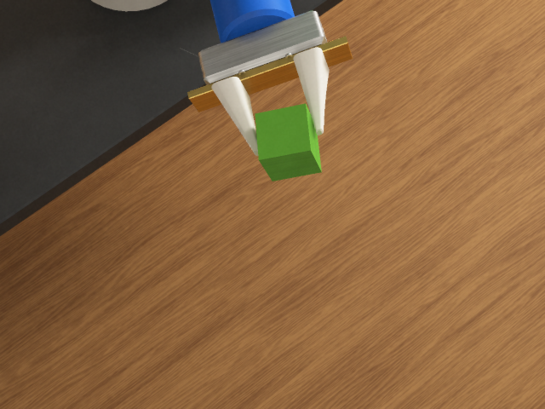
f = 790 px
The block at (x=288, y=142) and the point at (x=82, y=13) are 0.430 metres apart.
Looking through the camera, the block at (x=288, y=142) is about 0.506 metres away.
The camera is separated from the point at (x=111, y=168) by 1.677 metres.
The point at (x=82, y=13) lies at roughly 0.842 metres from the camera.
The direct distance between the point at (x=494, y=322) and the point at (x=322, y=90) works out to 1.176 metres.
